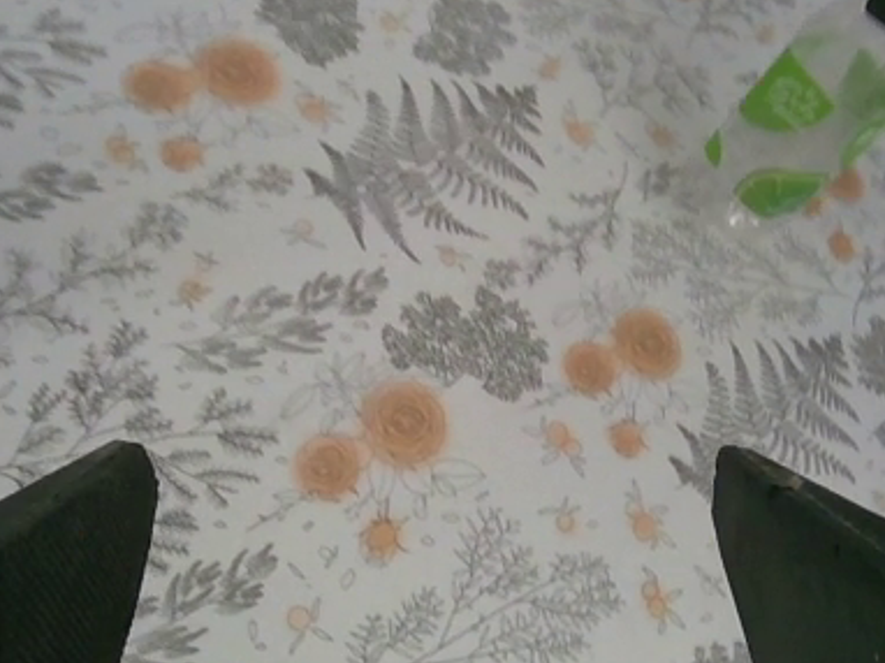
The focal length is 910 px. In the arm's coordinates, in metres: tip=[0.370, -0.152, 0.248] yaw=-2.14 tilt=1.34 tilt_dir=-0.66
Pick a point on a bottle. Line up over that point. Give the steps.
Bottle: at (844, 79)
Going straight down, the gripper lands at: (226, 647)
Error right in the picture ≈ 0.244 m
Error up in the picture ≈ 0.249 m
Picture right, in the arm's axes = (cos(yaw), sin(yaw)) = (cos(-2.14), sin(-2.14)) = (-0.539, -0.842)
Picture up, in the arm's axes = (-sin(yaw), cos(yaw)) = (0.842, -0.539)
Move = error right · picture right + error up · picture up = 0.244 · (-0.539, -0.842) + 0.249 · (0.842, -0.539) = (0.078, -0.340) m
Target = tip + move = (0.370, -0.152) + (0.078, -0.340) = (0.448, -0.492) m
Length of the move = √(0.078² + (-0.340)²) = 0.349 m
Lined up before the move (within 0.02 m)? 0.349 ≥ 0.02, so no
